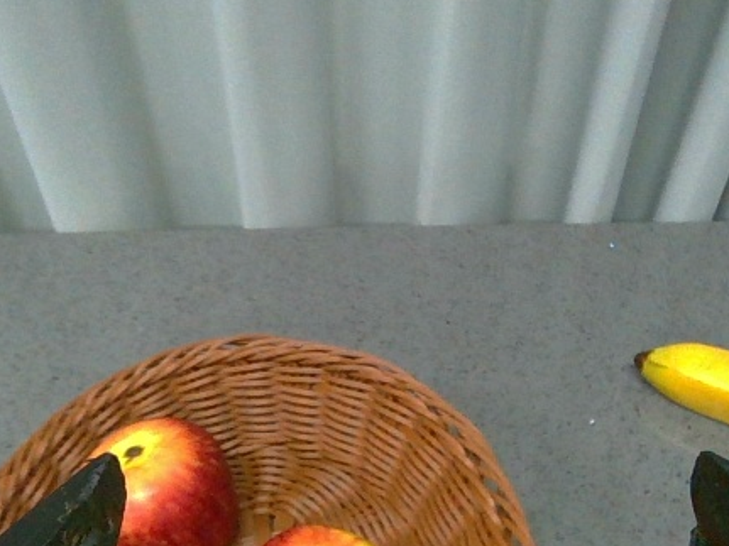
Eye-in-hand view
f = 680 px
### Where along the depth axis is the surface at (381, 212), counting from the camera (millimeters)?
576 millimeters

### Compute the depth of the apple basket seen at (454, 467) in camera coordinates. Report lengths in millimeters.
302 millimeters

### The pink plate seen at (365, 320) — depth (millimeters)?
Not in this picture

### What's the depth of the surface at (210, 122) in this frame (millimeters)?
509 millimeters

